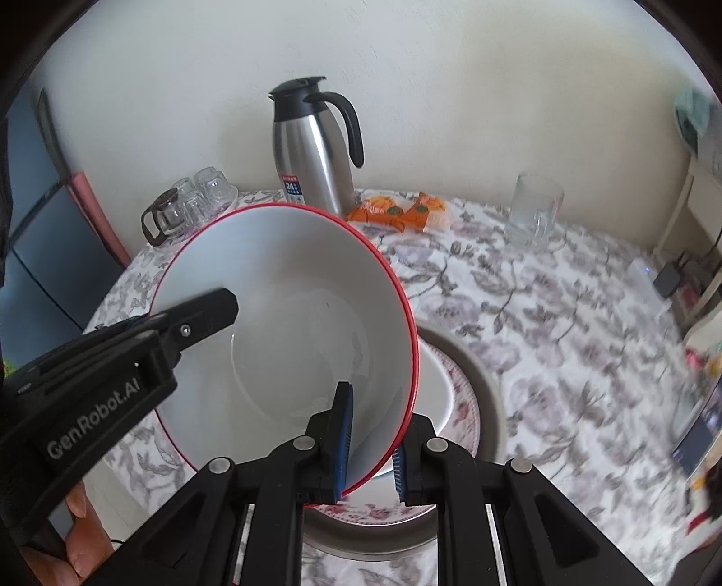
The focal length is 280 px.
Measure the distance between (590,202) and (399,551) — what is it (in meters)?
0.664

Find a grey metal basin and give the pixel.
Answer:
(491, 405)

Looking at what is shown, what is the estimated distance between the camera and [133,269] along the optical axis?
1.724 ft

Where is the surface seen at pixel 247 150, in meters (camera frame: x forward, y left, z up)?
(0.556, 0.297, 0.418)

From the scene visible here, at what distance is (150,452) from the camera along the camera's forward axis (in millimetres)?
263

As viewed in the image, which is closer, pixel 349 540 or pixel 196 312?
pixel 196 312

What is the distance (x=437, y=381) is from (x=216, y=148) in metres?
0.773

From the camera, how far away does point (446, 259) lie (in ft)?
1.262

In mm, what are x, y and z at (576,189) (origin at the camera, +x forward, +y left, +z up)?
(399, -431, 263)

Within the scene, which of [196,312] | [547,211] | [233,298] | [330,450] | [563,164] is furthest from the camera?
[563,164]

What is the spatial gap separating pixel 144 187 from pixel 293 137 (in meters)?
0.846

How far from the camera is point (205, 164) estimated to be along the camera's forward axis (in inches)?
23.79

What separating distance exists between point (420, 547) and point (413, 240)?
40.5cm

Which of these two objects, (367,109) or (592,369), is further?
(367,109)

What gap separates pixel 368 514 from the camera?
7.17 inches

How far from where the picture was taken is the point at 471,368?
238 mm

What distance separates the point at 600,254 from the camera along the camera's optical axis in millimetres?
376

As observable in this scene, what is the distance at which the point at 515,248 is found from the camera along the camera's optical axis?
40.0cm
